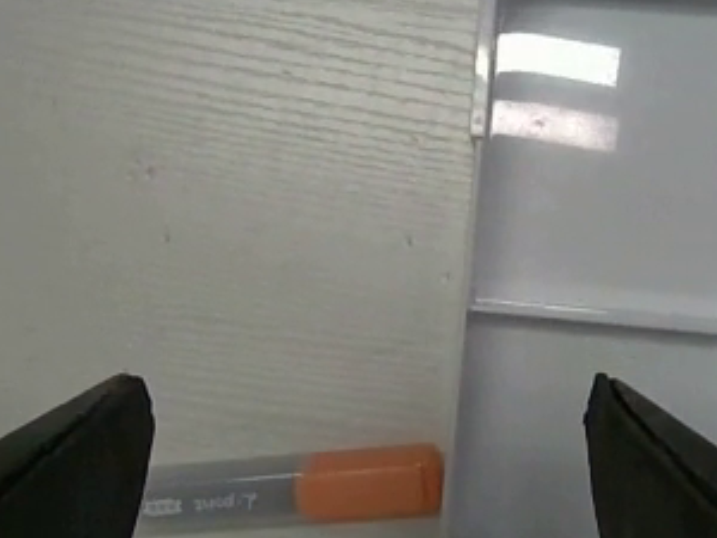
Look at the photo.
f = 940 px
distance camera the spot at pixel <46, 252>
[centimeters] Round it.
About 33 cm.
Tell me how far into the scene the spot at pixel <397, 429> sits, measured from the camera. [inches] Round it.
12 in from the camera.
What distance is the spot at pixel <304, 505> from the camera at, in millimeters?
Its depth is about 300 mm.
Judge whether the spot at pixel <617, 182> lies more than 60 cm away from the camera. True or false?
false
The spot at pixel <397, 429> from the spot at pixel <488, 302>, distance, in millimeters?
About 52 mm apart.
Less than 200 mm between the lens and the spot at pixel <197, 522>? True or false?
false
